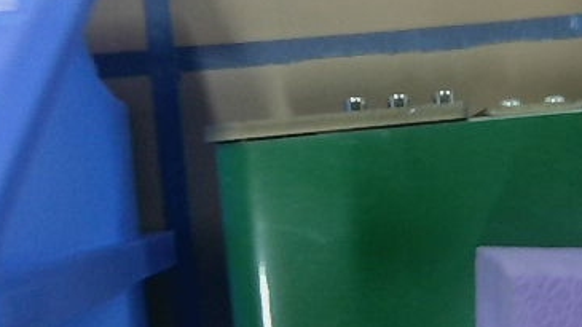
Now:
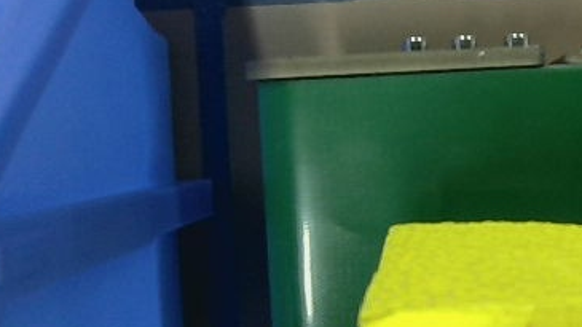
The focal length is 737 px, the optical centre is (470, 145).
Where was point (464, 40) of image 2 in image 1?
[398, 99]
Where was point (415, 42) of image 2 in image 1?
[354, 102]
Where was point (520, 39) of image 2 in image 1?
[447, 96]
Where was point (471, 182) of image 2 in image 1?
[410, 223]
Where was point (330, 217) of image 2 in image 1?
[285, 262]
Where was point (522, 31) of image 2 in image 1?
[449, 87]
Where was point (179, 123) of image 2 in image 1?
[139, 180]
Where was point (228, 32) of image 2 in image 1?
[183, 95]
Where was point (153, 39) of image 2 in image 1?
[114, 105]
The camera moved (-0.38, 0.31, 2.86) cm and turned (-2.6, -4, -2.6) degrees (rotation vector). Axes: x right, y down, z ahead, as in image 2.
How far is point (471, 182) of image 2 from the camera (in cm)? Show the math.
Match in image 1: (410, 223)
Lens distortion: small
With the camera's turn undone = (410, 223) rotated by (2.6, 4, 2.6) degrees = (459, 187)
Disparity in x = 459 - 471 = -12 px
Pixels from centre = 459 - 470 = -11 px
Depth = (focal length * move right - pixels from centre * move ahead) / disparity = (737 * (-0.38) - (-11) * 2.86) / (-12) = (-280.06 - (-31.46)) / (-12) = -248.6 / (-12) = 20.7 cm
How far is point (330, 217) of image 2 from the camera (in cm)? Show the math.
Match in image 1: (285, 262)
Lens distortion: small
With the camera's turn undone = (285, 262) rotated by (2.6, 4, 2.6) degrees = (336, 219)
Disparity in x = 336 - 330 = 6 px, too small to triangulate
Estimated depth ~ 19.7 cm
